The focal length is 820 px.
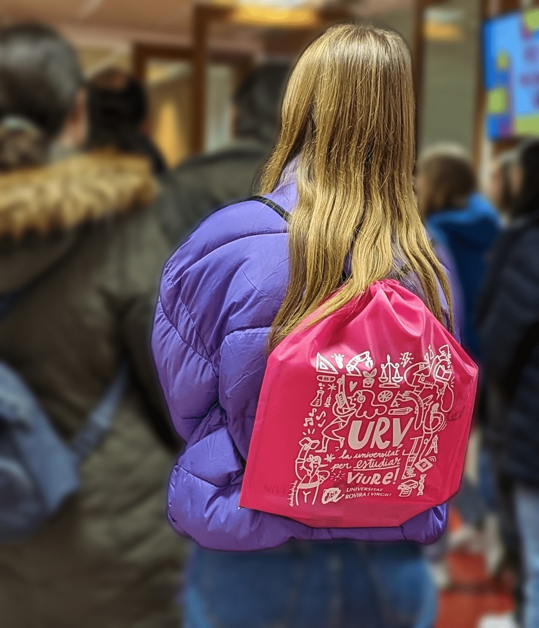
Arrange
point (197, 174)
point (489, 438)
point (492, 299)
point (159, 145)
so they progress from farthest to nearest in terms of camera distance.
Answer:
1. point (159, 145)
2. point (489, 438)
3. point (492, 299)
4. point (197, 174)

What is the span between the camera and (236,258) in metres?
0.64

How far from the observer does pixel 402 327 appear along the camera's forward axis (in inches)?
25.3

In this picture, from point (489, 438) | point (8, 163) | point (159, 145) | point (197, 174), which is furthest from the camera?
point (159, 145)

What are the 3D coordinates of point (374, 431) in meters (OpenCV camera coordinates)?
(0.09, 0.09, 0.66)

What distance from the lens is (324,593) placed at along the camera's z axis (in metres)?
1.19

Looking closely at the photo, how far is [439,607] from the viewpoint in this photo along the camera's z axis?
118 inches

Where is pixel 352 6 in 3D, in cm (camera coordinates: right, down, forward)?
(55, -202, 536)

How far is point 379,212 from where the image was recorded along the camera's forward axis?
66 cm

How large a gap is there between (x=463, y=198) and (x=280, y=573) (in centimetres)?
195

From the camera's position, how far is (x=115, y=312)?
150 cm

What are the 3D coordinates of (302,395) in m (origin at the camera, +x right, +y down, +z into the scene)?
(0.03, 0.06, 0.63)

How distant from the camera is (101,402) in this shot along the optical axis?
1.51 m

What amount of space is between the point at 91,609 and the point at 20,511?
0.30m

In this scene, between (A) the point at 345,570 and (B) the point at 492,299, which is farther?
(B) the point at 492,299

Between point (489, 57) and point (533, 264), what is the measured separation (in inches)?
58.6

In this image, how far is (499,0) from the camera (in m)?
3.58

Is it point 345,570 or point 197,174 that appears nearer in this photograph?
point 345,570

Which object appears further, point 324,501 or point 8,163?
point 8,163

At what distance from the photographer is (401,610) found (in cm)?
122

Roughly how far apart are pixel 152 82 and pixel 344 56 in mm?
7624

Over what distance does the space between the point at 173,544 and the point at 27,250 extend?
652mm

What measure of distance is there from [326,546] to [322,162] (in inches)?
28.0
